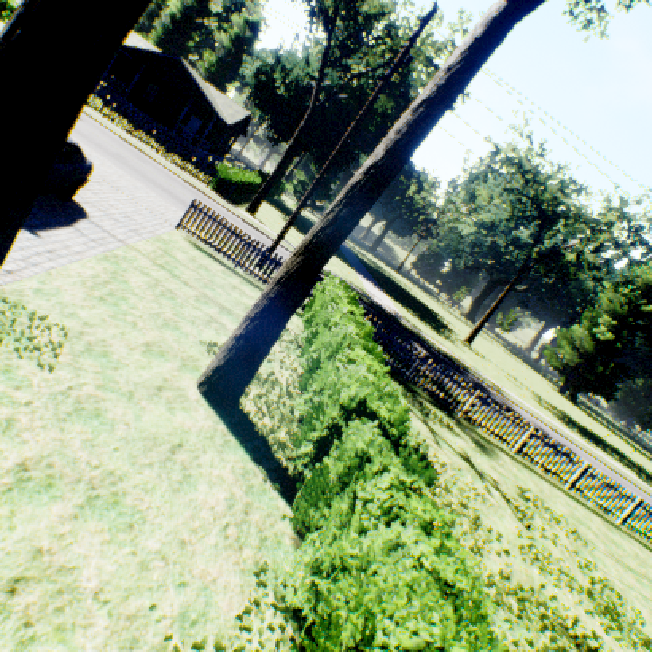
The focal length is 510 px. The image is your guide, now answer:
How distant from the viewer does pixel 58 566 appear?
15.0 ft

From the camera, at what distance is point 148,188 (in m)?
20.5

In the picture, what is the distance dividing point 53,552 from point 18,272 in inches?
209

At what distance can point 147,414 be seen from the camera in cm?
727

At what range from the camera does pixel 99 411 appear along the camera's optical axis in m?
6.64

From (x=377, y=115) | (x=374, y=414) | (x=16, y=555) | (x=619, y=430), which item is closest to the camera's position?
(x=16, y=555)

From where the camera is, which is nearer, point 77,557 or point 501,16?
point 77,557

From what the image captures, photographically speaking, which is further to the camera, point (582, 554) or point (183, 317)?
point (582, 554)

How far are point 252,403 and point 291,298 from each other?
2.46 metres

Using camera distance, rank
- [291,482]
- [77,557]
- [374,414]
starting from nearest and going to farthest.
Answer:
[77,557], [374,414], [291,482]

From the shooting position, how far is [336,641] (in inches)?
182

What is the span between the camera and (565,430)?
122 ft

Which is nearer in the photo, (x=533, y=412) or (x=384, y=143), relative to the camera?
(x=384, y=143)

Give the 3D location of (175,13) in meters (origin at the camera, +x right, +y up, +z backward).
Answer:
(-23.16, 48.17, -71.66)

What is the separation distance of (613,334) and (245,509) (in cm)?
7552

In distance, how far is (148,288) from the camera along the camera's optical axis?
1123 cm

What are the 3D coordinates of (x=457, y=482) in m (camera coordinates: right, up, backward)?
(3.18, -3.75, -13.35)

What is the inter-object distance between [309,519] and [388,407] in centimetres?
232

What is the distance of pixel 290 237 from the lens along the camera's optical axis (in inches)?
1466

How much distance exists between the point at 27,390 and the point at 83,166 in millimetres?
8327

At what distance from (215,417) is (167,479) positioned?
2031 mm

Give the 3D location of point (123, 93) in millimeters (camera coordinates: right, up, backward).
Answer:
(-19454, 22361, -45230)

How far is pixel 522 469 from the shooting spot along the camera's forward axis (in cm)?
1904
